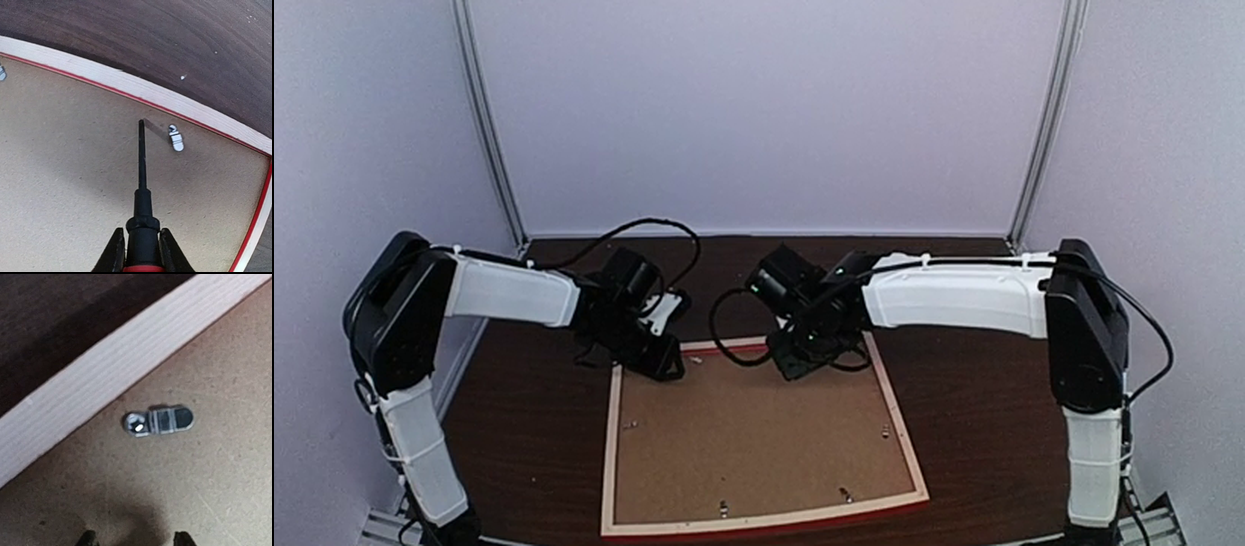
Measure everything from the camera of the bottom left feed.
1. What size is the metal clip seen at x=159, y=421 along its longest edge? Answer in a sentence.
The object referred to as the metal clip seen at x=159, y=421 is roughly 2.5cm long.
